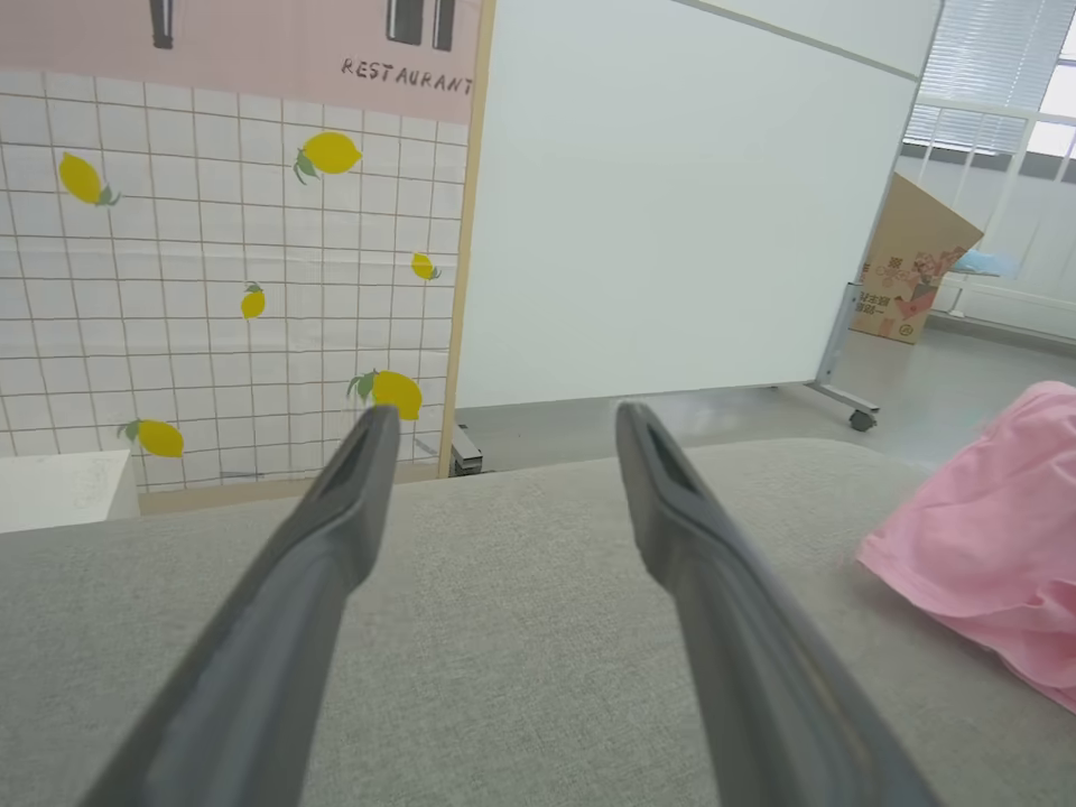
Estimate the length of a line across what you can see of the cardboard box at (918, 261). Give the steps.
True size ≈ 55.2 cm
Opposite edges: (892, 339), (939, 201)
Apparent size = √((939 - 892)² + (339 - 201)²) = 146 px
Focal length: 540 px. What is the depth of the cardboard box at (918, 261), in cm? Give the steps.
Depth = focal length · true size / apparent size = 540 · 55.2 / 146 = 204.2 cm
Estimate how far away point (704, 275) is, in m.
1.17
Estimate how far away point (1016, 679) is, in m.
0.26
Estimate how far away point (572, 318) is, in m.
1.09
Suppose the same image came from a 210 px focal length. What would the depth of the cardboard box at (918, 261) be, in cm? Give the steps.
Depth = focal length · true size / apparent size = 210 · 55.2 / 146 = 79.4 cm
